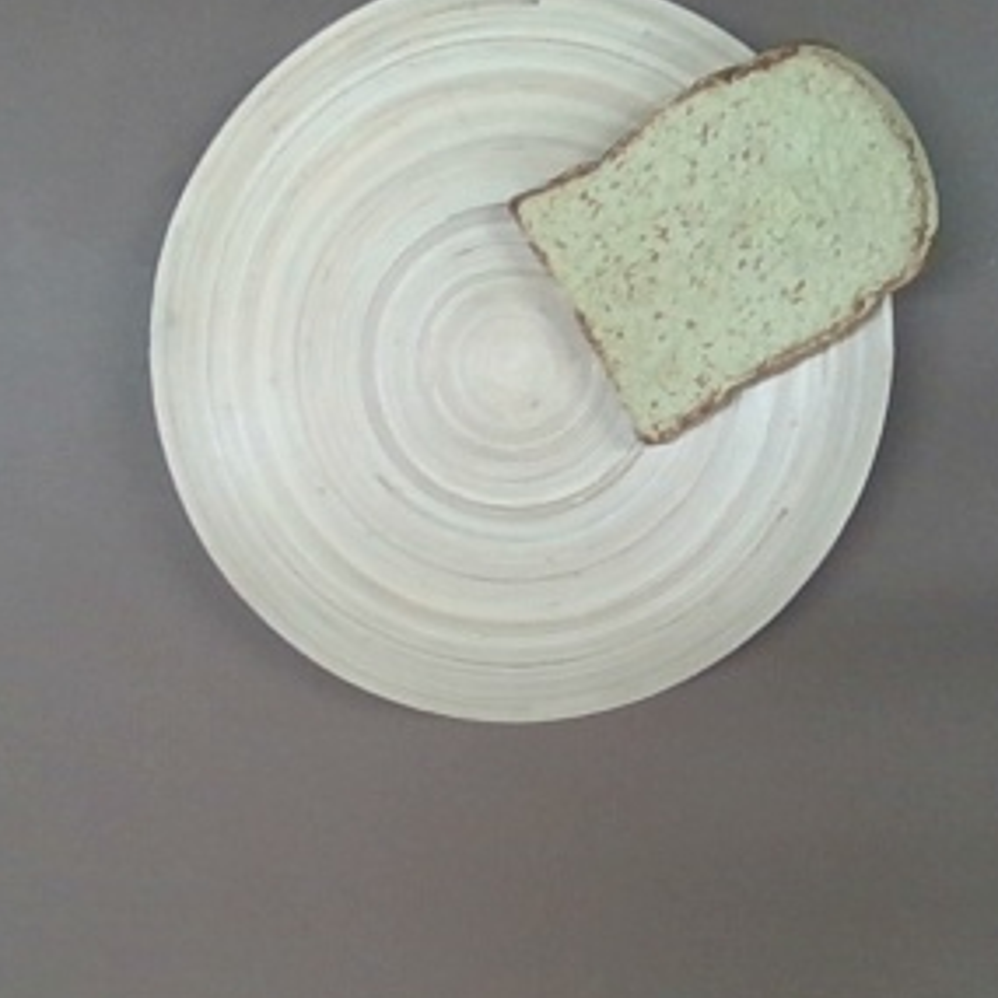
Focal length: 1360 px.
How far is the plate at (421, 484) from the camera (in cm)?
55.6
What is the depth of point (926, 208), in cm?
49.9
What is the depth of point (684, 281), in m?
0.538
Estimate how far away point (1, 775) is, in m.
0.656
